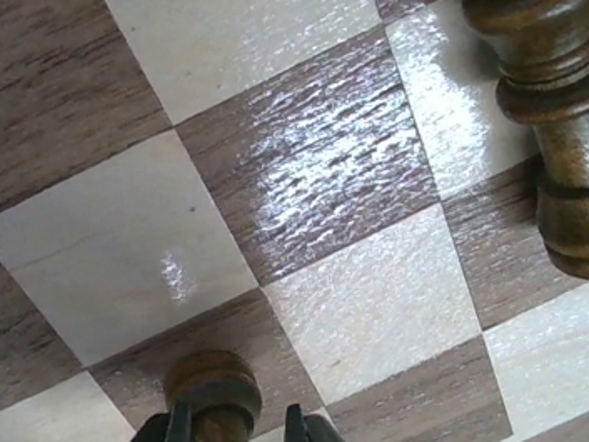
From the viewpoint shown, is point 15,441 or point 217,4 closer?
point 217,4

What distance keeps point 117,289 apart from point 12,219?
19mm

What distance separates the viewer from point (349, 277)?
0.105m

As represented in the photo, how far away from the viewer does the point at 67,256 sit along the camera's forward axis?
0.298ft

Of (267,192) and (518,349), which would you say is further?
(518,349)

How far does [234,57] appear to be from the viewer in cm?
8.4

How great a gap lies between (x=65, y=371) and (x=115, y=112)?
0.043 metres

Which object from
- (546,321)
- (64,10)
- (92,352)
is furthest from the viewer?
(546,321)

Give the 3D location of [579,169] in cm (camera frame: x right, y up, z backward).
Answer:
(3.8, 0.7, -9.0)

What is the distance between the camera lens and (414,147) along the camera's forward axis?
97 mm

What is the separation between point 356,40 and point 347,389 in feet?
0.201

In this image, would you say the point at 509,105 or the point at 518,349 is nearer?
the point at 509,105

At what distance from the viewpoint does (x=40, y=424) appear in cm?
10.4

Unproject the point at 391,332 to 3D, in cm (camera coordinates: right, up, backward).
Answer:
(1.6, -1.9, -11.3)

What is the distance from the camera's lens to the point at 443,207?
0.339 feet

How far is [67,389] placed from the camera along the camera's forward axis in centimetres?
10.2

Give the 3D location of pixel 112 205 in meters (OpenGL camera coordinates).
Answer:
(-0.025, 0.002, -0.089)

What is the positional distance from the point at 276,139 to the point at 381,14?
0.84 inches

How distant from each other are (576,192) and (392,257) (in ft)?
0.092

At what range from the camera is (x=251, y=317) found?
0.341 feet

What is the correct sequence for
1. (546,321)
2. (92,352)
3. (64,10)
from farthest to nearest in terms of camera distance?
(546,321) > (92,352) > (64,10)

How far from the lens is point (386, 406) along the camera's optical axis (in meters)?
0.121

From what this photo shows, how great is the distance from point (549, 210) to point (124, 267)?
6.2 centimetres
